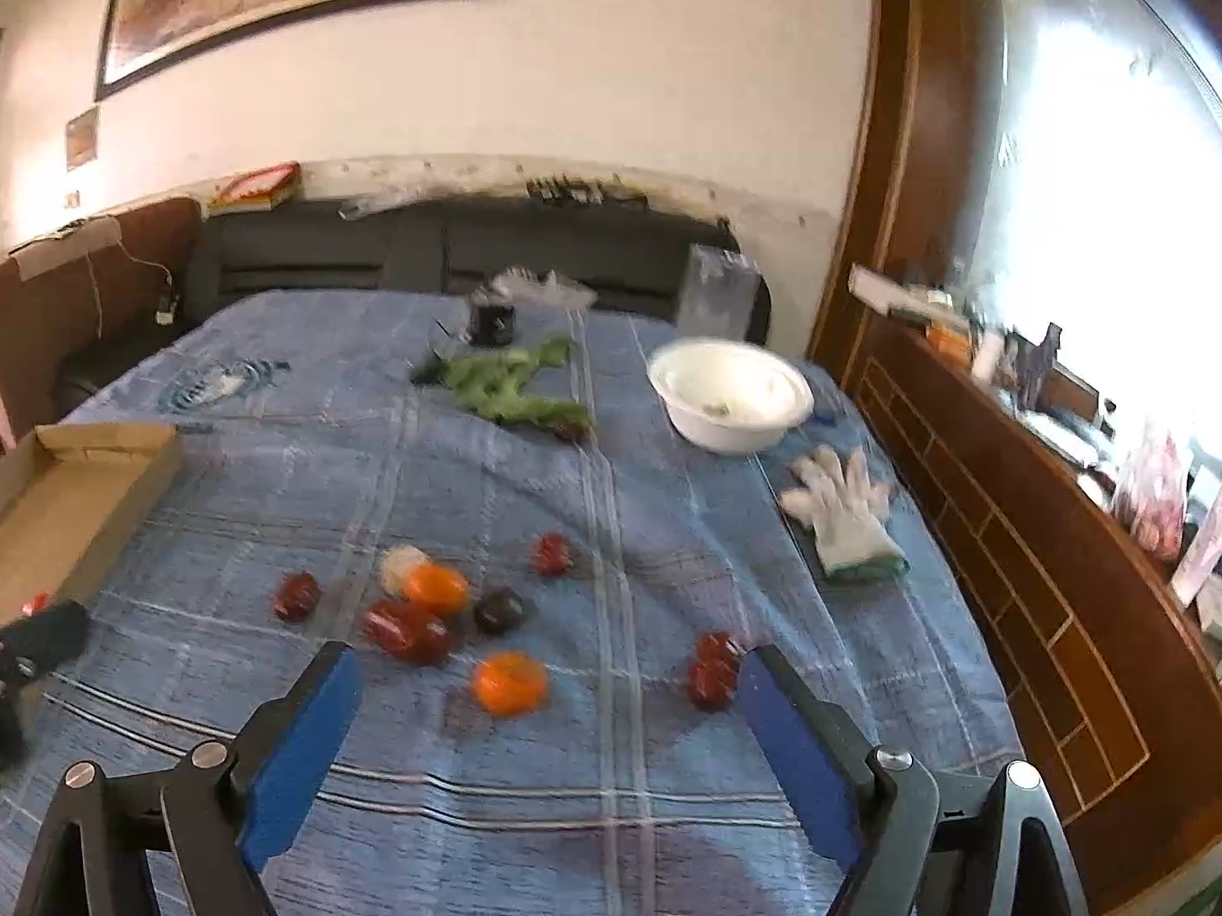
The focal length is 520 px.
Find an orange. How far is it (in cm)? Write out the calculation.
Pixel: (508, 685)
Opposite edges: (472, 684), (547, 684)
Size in pixels = 547 - 472 = 75 px
True size ≈ 3.3 cm
Distance = focal length * true size / size in pixels = 520 * 3.3 / 75 = 22.9 cm
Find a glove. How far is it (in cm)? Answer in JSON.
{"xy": [844, 510], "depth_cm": 34.1}
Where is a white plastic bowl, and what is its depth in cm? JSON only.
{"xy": [732, 396], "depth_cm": 47.3}
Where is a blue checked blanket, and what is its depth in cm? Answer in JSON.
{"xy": [610, 851], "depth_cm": 17.2}
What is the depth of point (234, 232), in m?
1.269
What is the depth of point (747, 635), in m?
0.264
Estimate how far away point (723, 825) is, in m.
0.175
